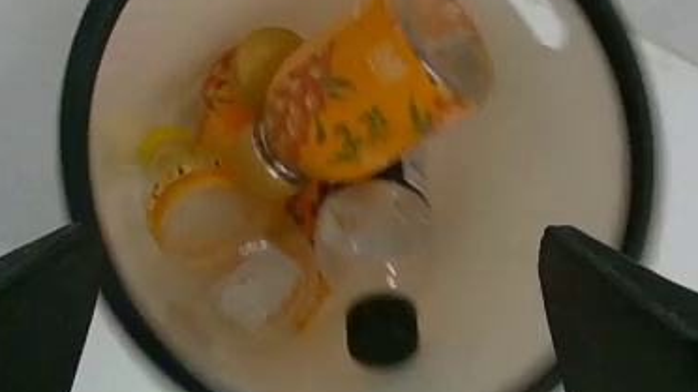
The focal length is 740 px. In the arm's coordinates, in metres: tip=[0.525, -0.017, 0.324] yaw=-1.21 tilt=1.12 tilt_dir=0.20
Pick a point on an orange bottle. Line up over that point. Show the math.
Orange bottle: at (370, 89)
Where the gripper would land: (228, 273)
Gap right in the picture: about 0.050 m
Gap up in the picture: about 0.070 m
Picture right, in the arm's axes = (cos(yaw), sin(yaw)) = (cos(-1.21), sin(-1.21)) = (0.353, -0.936)
Picture up, in the arm's axes = (-sin(yaw), cos(yaw)) = (0.936, 0.353)
Move = gap right * picture right + gap up * picture up = 0.050 * (0.353, -0.936) + 0.070 * (0.936, 0.353) = (0.083, -0.022) m
Target = tip + move = (0.525, -0.017) + (0.083, -0.022) = (0.608, -0.039) m
Distance to move = sqrt(0.083^2 + (-0.022)^2) = 0.086 m
Lined up before the move (within 0.02 m)? 0.086 >= 0.02, so no
